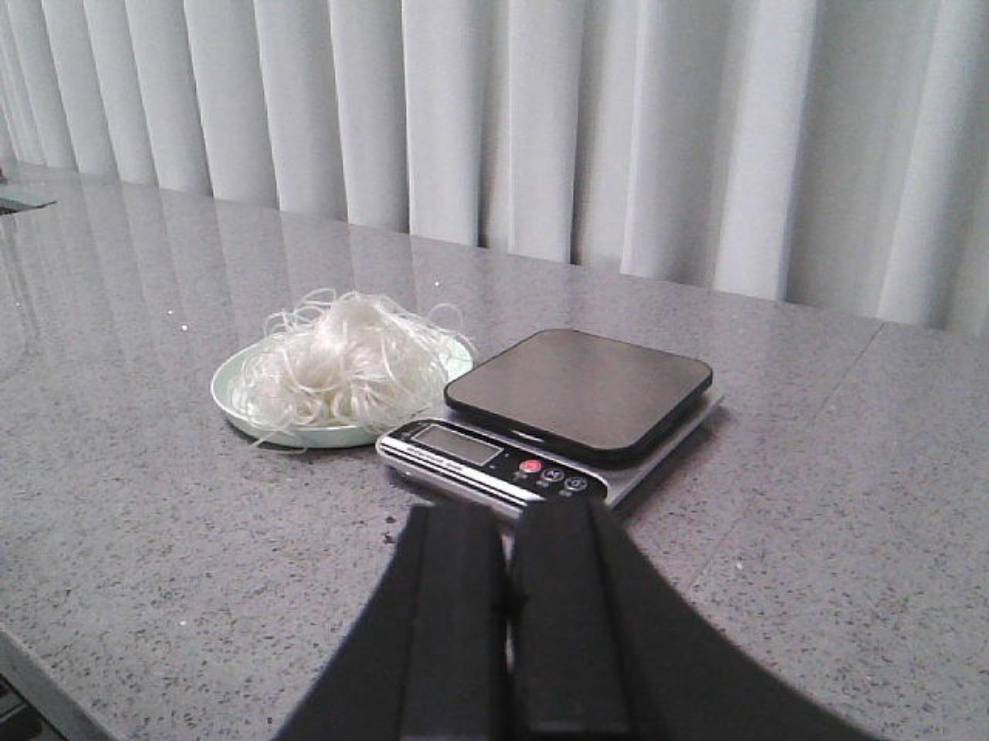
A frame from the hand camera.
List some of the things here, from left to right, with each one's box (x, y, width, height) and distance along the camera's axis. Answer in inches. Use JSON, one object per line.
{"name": "pale green plate", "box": [210, 340, 263, 108], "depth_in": 18.8}
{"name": "white rice noodle bundle", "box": [230, 289, 241, 143], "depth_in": 18.8}
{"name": "black digital kitchen scale", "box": [377, 330, 345, 189], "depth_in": 18.0}

